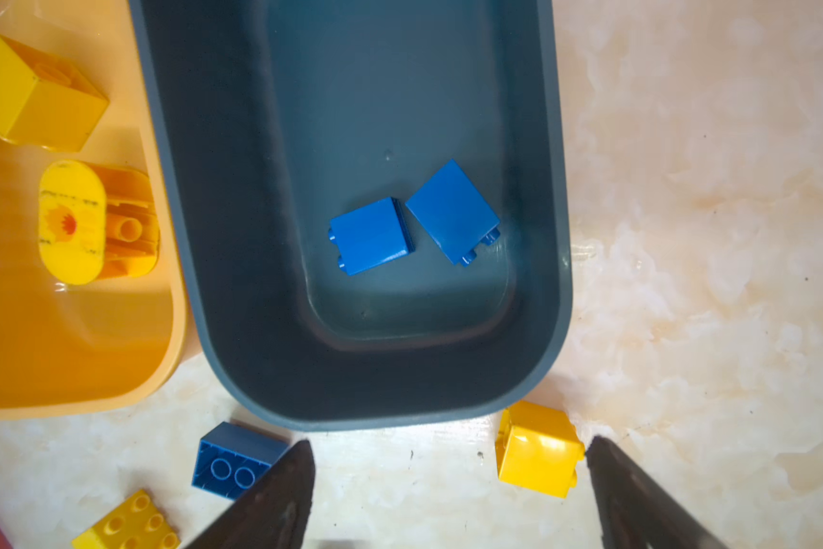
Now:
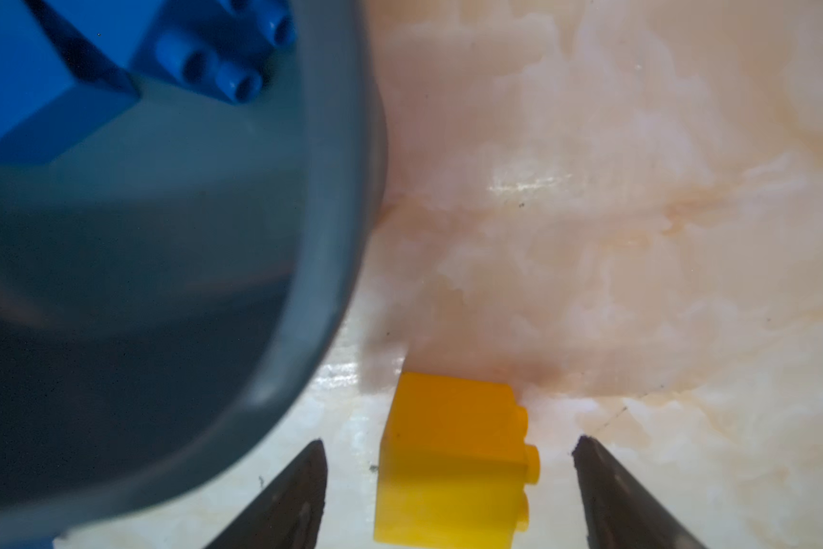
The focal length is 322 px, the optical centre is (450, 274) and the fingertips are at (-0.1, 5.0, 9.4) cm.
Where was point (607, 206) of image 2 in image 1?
[621, 324]
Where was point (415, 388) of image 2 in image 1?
[518, 406]
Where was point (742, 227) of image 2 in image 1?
[689, 342]
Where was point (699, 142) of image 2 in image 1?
[667, 300]
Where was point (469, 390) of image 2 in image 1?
[545, 411]
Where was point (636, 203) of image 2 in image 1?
[636, 325]
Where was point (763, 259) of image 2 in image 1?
[701, 360]
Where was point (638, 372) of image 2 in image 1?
[635, 413]
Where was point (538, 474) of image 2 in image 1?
[584, 454]
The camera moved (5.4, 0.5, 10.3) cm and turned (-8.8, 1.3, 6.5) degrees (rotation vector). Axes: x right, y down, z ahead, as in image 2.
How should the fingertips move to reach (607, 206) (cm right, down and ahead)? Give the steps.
Same point in image 1: (621, 324)
Lens distortion: small, but non-square pixels can throw off triangulation
Depth ≈ 9.5 cm
Right of the camera = (x - centre x) · depth / focal length = (607 - 450) · 9.5 / 322 = 4.6 cm
Down from the camera = (y - centre y) · depth / focal length = (206 - 274) · 9.5 / 322 = -2.0 cm
Offset = (right, down, depth) - fingertips = (4.6, -2.0, 9.5) - (-0.1, 5.0, 9.4) = (4.7, -7.0, 0.1) cm
Would closing now pinch that exact spot? no
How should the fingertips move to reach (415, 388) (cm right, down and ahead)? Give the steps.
Same point in image 1: (518, 406)
Lens distortion: small
Without the rotation = (518, 406) rotated by (8.8, -1.3, -6.5) degrees = (518, 343)
Parallax in x = 518 - 415 = 103 px
Pixels from centre = 518 - 450 = 68 px
Depth = (focal length · move right - pixels from centre · move ahead) / parallax = (322 · 5.4 - 68 · 10.3) / 103 = (1738.8 - 700.4) / 103 = 1038.4 / 103 = 10.1 cm
Right of the camera ≈ -1.1 cm
Down from the camera ≈ 3.3 cm
Offset = (right, down, depth) - fingertips = (-1.1, 3.3, 10.1) - (-0.1, 5.0, 9.4) = (-1.0, -1.7, 0.7) cm
Would closing now pinch that exact spot? maybe
